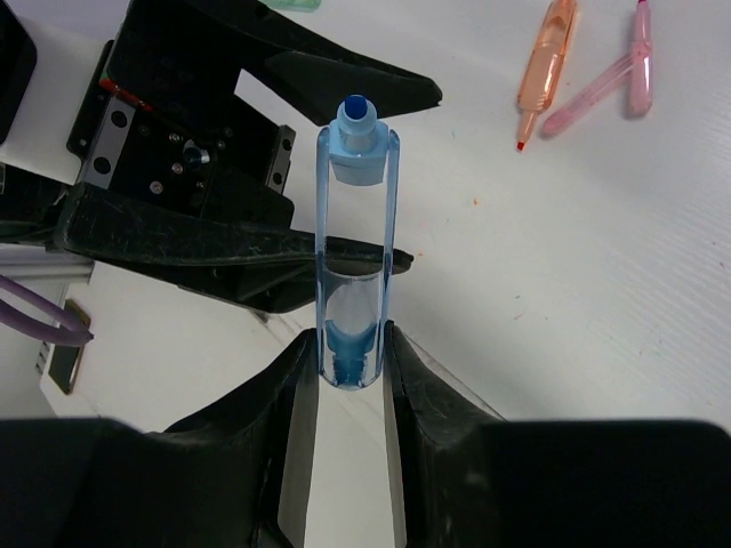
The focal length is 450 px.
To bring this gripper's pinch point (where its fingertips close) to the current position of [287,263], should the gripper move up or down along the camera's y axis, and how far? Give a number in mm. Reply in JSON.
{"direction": "up", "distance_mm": 25}

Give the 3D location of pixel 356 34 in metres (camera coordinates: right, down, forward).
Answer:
(-0.011, -0.244, 0.452)

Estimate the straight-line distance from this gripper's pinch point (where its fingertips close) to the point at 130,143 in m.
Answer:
0.12

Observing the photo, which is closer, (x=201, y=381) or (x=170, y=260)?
(x=170, y=260)

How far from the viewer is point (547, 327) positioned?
0.37 metres

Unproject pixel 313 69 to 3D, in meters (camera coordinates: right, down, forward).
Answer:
(-0.023, -0.088, 0.190)

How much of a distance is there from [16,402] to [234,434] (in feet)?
3.65

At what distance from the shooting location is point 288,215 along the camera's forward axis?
0.23 meters

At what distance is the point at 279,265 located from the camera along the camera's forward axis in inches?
7.39

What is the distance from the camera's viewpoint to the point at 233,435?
0.06 metres

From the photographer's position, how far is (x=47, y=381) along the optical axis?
81.6 centimetres

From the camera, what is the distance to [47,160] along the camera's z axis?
0.558 ft

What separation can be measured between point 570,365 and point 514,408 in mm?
61

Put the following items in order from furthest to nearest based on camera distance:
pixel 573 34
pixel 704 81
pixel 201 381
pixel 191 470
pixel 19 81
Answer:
pixel 201 381 > pixel 573 34 > pixel 704 81 > pixel 19 81 > pixel 191 470

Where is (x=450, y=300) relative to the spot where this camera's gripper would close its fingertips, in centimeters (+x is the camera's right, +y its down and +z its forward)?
(8.1, 0.3, 26.4)

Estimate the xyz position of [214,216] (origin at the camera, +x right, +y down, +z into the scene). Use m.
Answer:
(-0.068, -0.027, 0.199)

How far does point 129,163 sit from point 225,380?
0.45 metres

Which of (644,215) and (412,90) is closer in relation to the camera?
(412,90)

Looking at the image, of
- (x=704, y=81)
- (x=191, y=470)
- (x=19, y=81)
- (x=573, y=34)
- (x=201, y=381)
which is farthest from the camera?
(x=201, y=381)

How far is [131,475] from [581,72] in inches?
15.78

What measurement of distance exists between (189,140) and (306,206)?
0.30 meters

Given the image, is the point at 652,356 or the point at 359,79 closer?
the point at 359,79

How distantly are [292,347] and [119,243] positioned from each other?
0.08m

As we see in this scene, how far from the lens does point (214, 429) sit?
0.225 feet

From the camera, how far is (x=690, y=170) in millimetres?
313

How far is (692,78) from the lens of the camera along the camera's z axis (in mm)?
310

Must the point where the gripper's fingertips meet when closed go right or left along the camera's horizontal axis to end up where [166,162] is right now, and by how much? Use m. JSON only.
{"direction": "left", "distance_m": 0.080}
